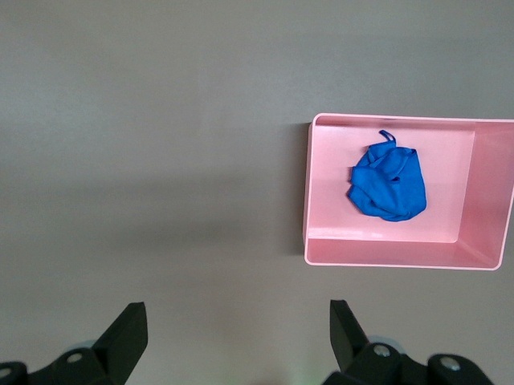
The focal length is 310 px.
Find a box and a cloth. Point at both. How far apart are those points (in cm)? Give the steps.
Box: at (467, 154), depth ≈ 56.7 cm
Cloth: at (388, 184), depth ≈ 53.6 cm
Difference across the image ≈ 16.9 cm
Depth difference = 56.7 - 53.6 = 3.1 cm
Distance = √(difference across the image² + depth difference²) = √(16.9² + 3.1²) = 17.2 cm
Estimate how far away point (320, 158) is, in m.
0.57
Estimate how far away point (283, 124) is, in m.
0.56
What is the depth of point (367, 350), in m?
0.11
